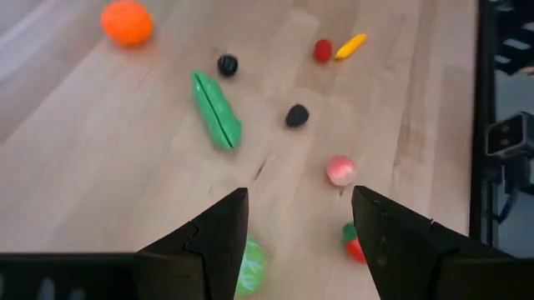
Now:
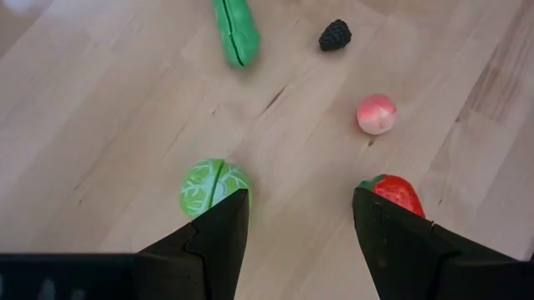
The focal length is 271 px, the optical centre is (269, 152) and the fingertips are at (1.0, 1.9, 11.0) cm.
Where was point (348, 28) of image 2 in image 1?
[306, 110]
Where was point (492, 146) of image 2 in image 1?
[421, 180]
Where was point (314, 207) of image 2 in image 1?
[312, 253]
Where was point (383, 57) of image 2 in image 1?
[333, 127]
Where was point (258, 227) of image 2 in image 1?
[271, 279]
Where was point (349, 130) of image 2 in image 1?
[323, 186]
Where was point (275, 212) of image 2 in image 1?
[283, 262]
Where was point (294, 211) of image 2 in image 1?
[297, 259]
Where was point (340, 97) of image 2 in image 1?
[310, 162]
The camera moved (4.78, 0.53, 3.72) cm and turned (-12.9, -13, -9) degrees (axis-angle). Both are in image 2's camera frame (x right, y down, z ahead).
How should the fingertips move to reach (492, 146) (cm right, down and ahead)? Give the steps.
Same point in image 1: (421, 180)
Lens distortion: small, but the shift is too small to rely on once the turn is undone
Depth ≈ 21.5 cm
Right of the camera ≈ 18.0 cm
Down from the camera ≈ -0.5 cm
Offset = (right, down, depth) - fingertips = (18.0, -0.5, 21.5) - (1.0, 1.9, 11.0) = (17.0, -2.4, 10.5) cm
Would closing now pinch that exact spot? no
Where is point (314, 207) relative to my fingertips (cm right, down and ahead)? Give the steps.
Same point in image 1: (312, 253)
Lens distortion: small
Corrected for the turn = (312, 253) rotated by (12.9, 13, 9) degrees = (362, 202)
Shift in x = 362 - 314 = 48 px
Pixels from centre = 362 - 269 = 93 px
Depth = (focal length × move right - pixels from centre × move ahead) / shift = (271 × 4.78 - 93 × 3.72) / 48 = (1295.38 - 345.96) / 48 = 949.42 / 48 = 19.8 cm
Right of the camera = (x - centre x) × depth / focal length = (314 - 269) × 19.8 / 271 = 3.3 cm
Down from the camera = (y - centre y) × depth / focal length = (207 - 152) × 19.8 / 271 = 4.0 cm
Offset = (right, down, depth) - fingertips = (3.3, 4.0, 19.8) - (1.0, 1.9, 11.0) = (2.3, 2.1, 8.8) cm
Would closing now pinch that exact spot? no
